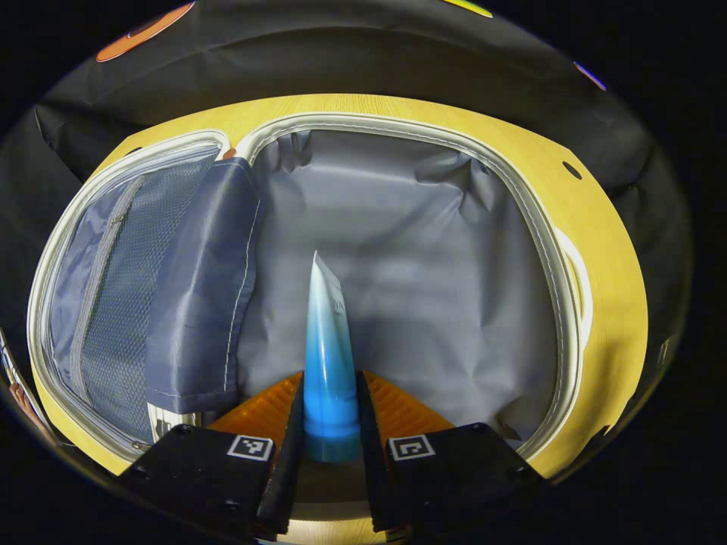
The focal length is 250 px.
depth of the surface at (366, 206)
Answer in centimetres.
About 18.3 cm
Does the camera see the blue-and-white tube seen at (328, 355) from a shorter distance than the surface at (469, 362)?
Yes
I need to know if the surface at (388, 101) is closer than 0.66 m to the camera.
Yes
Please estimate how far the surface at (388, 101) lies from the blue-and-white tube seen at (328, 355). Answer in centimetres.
About 42.9 cm
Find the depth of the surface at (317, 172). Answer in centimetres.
About 19.1 cm
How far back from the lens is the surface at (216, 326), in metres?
About 0.097 m
